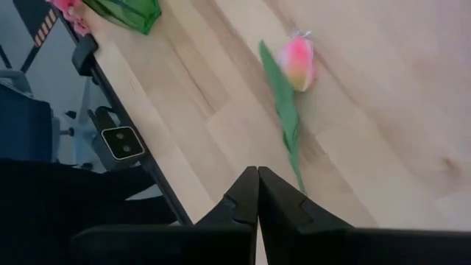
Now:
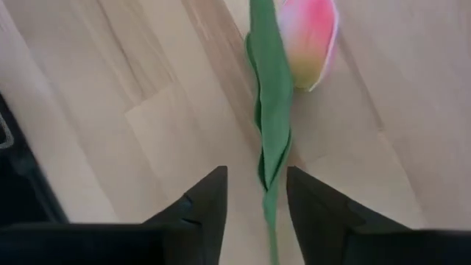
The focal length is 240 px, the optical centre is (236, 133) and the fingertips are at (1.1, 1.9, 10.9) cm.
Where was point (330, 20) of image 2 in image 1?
[306, 52]
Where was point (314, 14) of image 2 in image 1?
[297, 51]
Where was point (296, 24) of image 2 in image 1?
[288, 58]
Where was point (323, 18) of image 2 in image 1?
[302, 52]
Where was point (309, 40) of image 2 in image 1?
[296, 65]
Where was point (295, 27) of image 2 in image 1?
[288, 59]
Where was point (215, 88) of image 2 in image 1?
[253, 99]
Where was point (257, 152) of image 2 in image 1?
[281, 131]
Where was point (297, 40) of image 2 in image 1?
[290, 66]
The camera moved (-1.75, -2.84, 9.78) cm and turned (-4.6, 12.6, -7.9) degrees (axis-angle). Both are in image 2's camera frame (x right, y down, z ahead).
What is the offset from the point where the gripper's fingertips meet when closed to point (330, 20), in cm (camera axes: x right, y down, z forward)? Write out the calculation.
In image 1: (306, 52)
Lens distortion: small
With the camera's turn undone = (306, 52) rotated by (4.6, -12.6, 7.9) degrees = (264, 41)
Parallax in x = 264 - 330 = -66 px
Pixels from centre = 264 - 236 = 28 px
Depth = (focal length * move right - pixels from centre * move ahead) / parallax = (240 * (-1.75) - 28 * 9.78) / (-66) = (-420 - 273.84) / (-66) = -693.84 / (-66) = 10.5 cm
Right of the camera = (x - centre x) * depth / focal length = (330 - 236) * 10.5 / 240 = 4.1 cm
Down from the camera = (y - centre y) * depth / focal length = (20 - 133) * 10.5 / 240 = -4.9 cm
From the fingertips = (right, down, depth) - fingertips = (4.1, -4.9, 10.5) - (1.1, 1.9, 10.9) = (3.0, -6.8, -0.4) cm
Between the fingers? no
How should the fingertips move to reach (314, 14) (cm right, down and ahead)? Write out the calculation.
In image 1: (297, 51)
Lens distortion: small
With the camera's turn undone = (297, 51) rotated by (4.6, -12.6, 7.9) degrees = (256, 38)
Parallax in x = 256 - 314 = -58 px
Pixels from centre = 256 - 236 = 20 px
Depth = (focal length * move right - pixels from centre * move ahead) / parallax = (240 * (-1.75) - 20 * 9.78) / (-58) = (-420 - 195.6) / (-58) = -615.6 / (-58) = 10.6 cm
Right of the camera = (x - centre x) * depth / focal length = (314 - 236) * 10.6 / 240 = 3.4 cm
Down from the camera = (y - centre y) * depth / focal length = (14 - 133) * 10.6 / 240 = -5.3 cm
From the fingertips = (right, down, depth) - fingertips = (3.4, -5.3, 10.6) - (1.1, 1.9, 10.9) = (2.3, -7.2, -0.3) cm
Between the fingers? no
